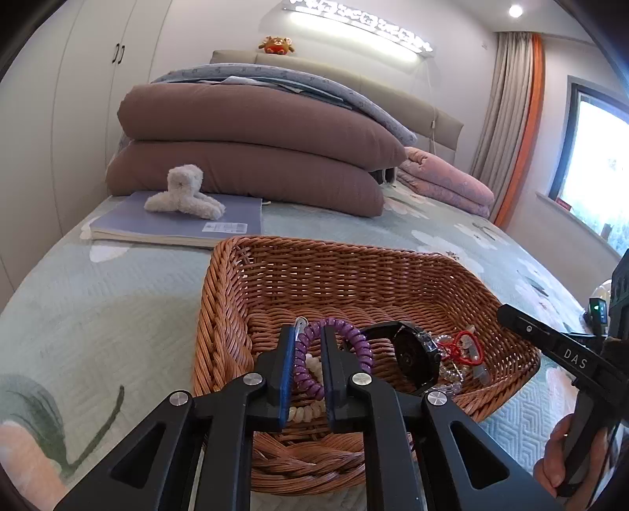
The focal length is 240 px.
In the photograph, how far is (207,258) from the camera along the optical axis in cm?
27.2

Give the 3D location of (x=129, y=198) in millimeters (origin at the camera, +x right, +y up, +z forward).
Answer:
(-318, 124, 329)

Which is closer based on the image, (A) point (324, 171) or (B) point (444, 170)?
(A) point (324, 171)

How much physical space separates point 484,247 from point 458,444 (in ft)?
2.631

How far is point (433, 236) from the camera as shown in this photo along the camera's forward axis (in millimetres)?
556

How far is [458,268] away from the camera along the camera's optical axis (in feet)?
0.868

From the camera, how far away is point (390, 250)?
0.811ft

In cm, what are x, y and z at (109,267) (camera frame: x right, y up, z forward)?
(-23.3, 0.2, 21.2)

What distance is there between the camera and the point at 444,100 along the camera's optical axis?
4.657ft

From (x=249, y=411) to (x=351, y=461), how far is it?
4.9 centimetres

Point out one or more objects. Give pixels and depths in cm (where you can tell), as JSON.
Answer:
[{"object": "cream bead bracelet", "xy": [305, 411]}, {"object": "wicker basket", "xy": [393, 283], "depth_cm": 25.5}, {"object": "black watch", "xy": [413, 354], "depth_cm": 15.0}, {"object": "purple coil bracelet", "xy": [354, 338]}]

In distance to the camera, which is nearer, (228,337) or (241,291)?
(228,337)

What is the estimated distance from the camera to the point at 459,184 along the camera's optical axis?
1061 mm

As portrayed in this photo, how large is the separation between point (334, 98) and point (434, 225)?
0.447 meters

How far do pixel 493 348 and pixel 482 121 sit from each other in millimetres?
2449

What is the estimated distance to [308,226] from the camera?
1.347 feet

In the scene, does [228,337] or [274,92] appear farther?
[274,92]

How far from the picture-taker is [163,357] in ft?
0.506
